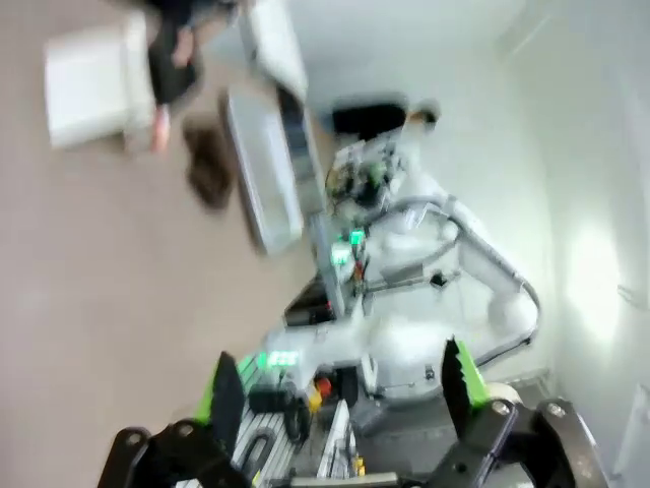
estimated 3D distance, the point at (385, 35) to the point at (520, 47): 1.4 m.
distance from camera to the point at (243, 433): 0.8 m.
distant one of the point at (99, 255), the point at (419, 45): The point at (419, 45).
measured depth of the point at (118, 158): 0.4 m.
